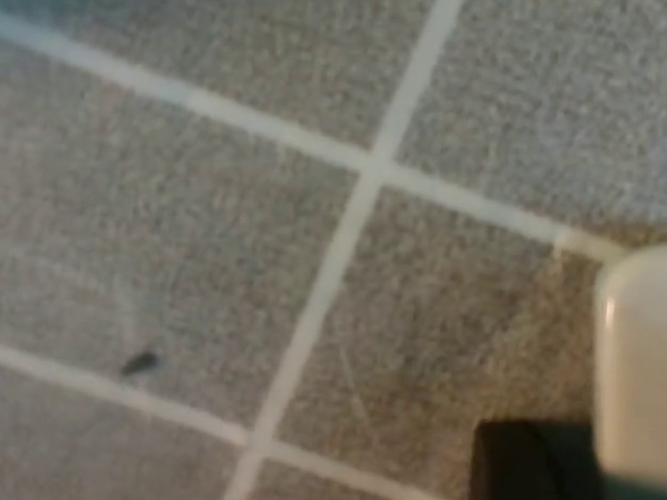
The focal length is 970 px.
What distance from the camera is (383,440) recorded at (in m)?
0.119

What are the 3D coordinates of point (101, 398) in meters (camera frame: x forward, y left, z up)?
(0.118, 0.028, -0.018)

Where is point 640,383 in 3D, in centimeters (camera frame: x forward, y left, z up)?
(10.1, -3.2, -1.4)

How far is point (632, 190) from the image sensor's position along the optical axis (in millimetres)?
105

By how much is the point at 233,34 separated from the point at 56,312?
4.0 cm

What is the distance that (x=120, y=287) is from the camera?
0.112m

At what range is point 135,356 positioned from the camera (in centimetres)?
11.6

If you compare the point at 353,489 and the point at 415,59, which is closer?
the point at 415,59

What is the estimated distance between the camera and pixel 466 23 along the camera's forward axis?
99 mm

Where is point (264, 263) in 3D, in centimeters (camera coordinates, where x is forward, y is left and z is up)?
(11.0, 0.8, -0.2)

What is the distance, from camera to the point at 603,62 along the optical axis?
100 millimetres

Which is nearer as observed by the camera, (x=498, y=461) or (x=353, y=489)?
(x=498, y=461)

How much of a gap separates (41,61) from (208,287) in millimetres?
31

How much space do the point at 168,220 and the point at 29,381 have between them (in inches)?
1.10

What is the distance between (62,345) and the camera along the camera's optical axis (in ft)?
0.379

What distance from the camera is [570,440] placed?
117mm

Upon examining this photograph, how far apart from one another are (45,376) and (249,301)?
2.7 cm

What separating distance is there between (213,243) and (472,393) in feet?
0.117

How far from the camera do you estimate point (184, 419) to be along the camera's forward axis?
0.119 meters

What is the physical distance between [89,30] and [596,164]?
0.055 meters
